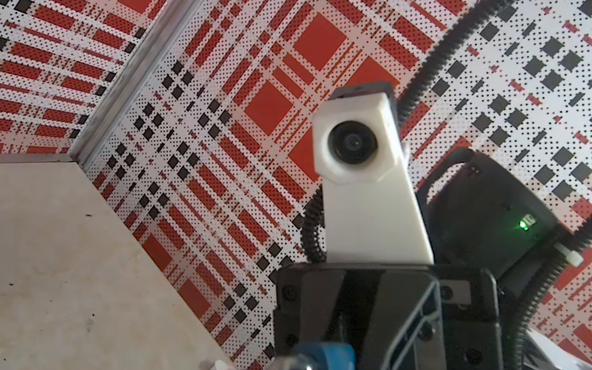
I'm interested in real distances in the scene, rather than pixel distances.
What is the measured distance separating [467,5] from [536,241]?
521 mm

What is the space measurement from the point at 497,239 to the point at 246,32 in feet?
2.059

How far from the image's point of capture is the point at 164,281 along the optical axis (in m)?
0.758

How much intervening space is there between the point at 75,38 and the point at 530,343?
2.367ft

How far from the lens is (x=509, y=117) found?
664 millimetres

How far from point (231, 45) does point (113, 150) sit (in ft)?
1.072

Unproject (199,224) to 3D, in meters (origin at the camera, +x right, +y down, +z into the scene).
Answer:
(-0.189, 0.068, 0.820)

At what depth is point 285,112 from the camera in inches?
29.84

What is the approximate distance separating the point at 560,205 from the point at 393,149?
1.897 feet

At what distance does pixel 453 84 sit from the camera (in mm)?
682

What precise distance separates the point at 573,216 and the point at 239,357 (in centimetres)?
58.4

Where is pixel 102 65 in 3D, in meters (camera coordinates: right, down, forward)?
(-0.365, -0.211, 0.767)

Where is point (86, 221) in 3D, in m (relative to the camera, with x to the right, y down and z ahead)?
(-0.363, 0.057, 0.718)

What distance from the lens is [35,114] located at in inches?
28.51

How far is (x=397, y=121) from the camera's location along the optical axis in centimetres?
20.5

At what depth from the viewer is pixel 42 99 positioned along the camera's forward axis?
2.354 feet

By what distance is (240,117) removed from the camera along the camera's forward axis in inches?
30.81

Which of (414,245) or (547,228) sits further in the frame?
(547,228)

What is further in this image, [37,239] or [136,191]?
[136,191]

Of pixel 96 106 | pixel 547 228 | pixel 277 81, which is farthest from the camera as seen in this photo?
pixel 96 106

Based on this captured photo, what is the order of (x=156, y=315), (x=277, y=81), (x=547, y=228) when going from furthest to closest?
(x=277, y=81) → (x=156, y=315) → (x=547, y=228)

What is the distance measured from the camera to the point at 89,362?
0.539 metres
